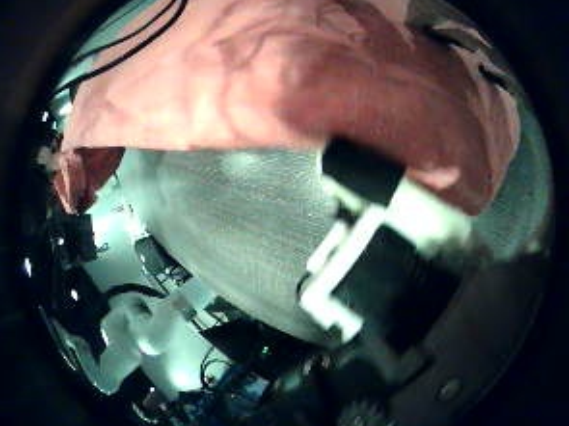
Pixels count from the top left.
is the camera less than 40cm away from the spot at pixel (166,182)
Write 1 for yes and 0 for no.
1
Find the distance between the spot at pixel (184,276) and the camera. Answer in a sentence.
The spot at pixel (184,276) lies at roughly 133.8cm from the camera.
Need to know the nearer one: the spot at pixel (164,243) or the spot at pixel (269,214). Answer in a sentence.
The spot at pixel (164,243) and the spot at pixel (269,214) differ in depth, and the closer of them is the spot at pixel (269,214).
How far from the camera would you say the spot at pixel (242,218) is? Answer in a sentence.
The distance from the camera to the spot at pixel (242,218) is 12.8cm.
distance camera the spot at pixel (232,245)
Answer in a sentence.
The camera is separated from the spot at pixel (232,245) by 15.2cm.
The spot at pixel (317,218) — depth? Answer in a sentence.
From the viewpoint of this photo, the spot at pixel (317,218) is 9.5cm away.
distance the spot at pixel (269,214) and the spot at pixel (184,276)
Reply in plain English.
Straight-line distance, the spot at pixel (269,214) to the spot at pixel (184,276): 179.6cm.
